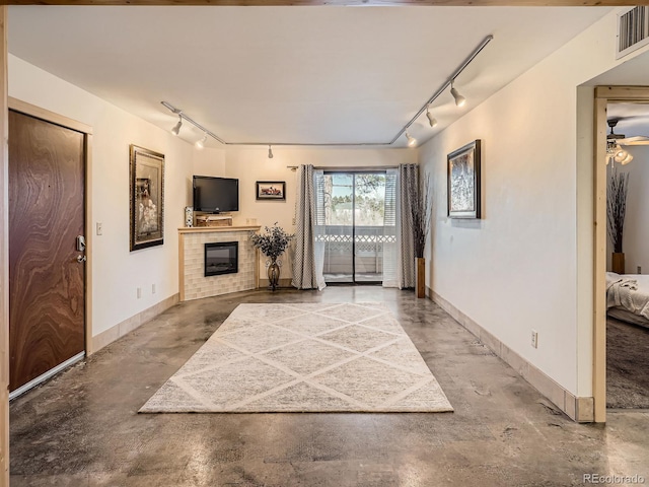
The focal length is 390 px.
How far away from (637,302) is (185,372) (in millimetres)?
4613

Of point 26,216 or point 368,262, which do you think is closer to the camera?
point 26,216

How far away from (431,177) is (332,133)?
1739 millimetres

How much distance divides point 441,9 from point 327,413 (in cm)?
247

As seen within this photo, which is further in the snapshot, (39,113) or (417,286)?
(417,286)

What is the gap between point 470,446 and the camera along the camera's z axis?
2100 millimetres

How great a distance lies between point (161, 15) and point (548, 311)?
122 inches

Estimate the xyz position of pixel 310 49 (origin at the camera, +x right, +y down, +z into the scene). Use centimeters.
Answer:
(-9, -132, 265)

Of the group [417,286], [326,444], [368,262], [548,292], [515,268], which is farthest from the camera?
[368,262]

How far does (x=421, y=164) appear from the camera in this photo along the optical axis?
662 cm

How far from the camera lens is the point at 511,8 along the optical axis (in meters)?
2.10

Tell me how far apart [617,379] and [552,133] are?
1.94 metres

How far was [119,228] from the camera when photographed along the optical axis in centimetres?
407

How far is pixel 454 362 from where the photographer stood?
333 centimetres

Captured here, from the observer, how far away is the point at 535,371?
2.85m

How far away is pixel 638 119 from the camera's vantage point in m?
4.07

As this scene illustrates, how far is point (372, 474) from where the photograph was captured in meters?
1.88

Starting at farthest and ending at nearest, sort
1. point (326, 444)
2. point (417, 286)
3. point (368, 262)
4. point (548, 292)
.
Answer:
point (368, 262), point (417, 286), point (548, 292), point (326, 444)

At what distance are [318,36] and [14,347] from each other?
295cm

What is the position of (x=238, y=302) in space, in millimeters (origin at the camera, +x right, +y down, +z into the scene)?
(-1268, 878, 5742)

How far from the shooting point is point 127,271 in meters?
4.25

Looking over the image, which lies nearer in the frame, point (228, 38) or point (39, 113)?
point (228, 38)

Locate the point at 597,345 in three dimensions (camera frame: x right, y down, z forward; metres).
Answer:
(1.66, 0.62, 2.36)
